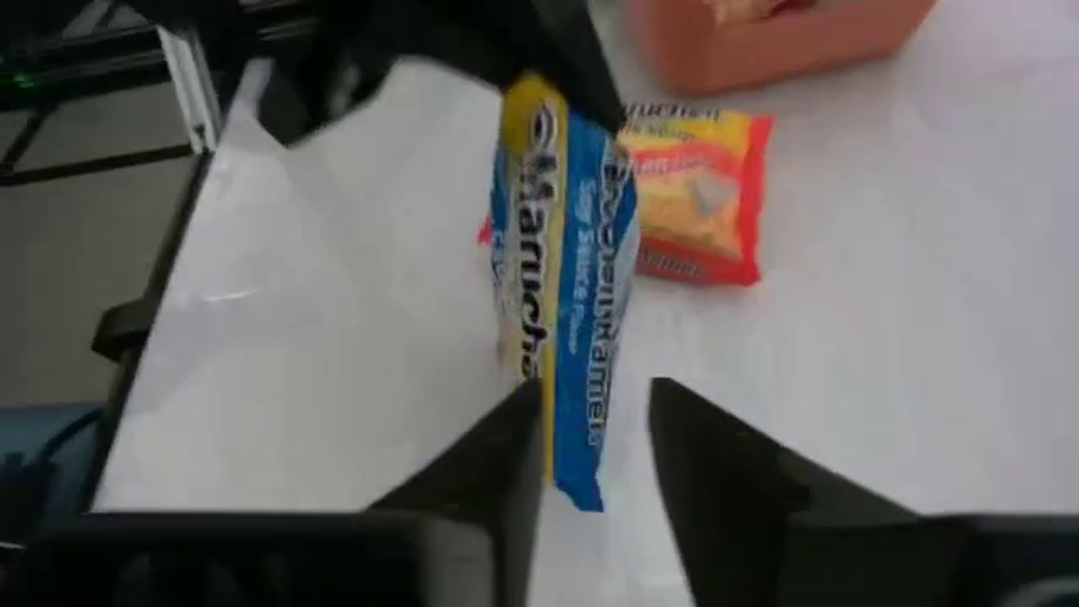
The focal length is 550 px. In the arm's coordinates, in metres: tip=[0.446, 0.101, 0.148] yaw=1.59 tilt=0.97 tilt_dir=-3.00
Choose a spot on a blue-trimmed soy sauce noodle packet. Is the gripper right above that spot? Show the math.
Blue-trimmed soy sauce noodle packet: pixel (563, 194)
Where the gripper would land: (630, 542)
Error right in the picture ≈ -0.006 m
Error up in the picture ≈ 0.069 m
Picture right, in the arm's axes = (cos(yaw), sin(yaw)) = (cos(1.59), sin(1.59)) = (-0.019, 1.000)
Picture up, in the arm's axes = (-sin(yaw), cos(yaw)) = (-1.000, -0.019)
Move = error right * picture right + error up * picture up = -0.006 * (-0.019, 1.000) + 0.069 * (-1.000, -0.019) = (-0.069, -0.007) m
New position = tip + move = (0.446, 0.101) + (-0.069, -0.007) = (0.377, 0.094) m
Length of the move = sqrt((-0.069)^2 + (-0.007)^2) = 0.069 m
Lined up (within 0.02 m)? 0.069 >= 0.02, so no
